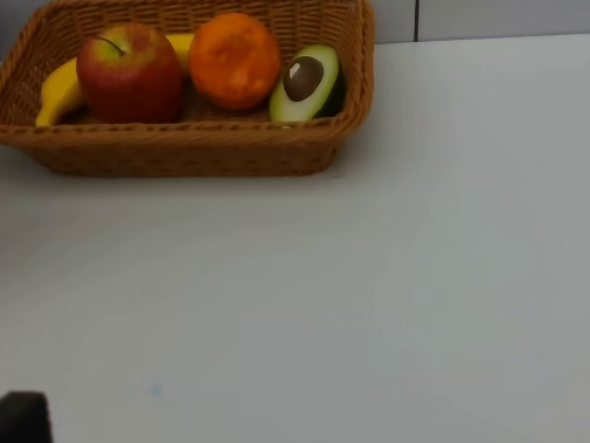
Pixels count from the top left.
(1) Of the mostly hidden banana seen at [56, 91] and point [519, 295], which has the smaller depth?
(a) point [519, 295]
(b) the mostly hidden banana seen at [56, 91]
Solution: (a) point [519, 295]
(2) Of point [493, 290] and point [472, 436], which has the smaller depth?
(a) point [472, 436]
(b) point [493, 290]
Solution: (a) point [472, 436]
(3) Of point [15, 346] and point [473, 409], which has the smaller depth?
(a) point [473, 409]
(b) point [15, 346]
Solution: (a) point [473, 409]
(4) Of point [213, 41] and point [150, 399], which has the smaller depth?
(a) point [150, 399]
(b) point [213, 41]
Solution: (a) point [150, 399]
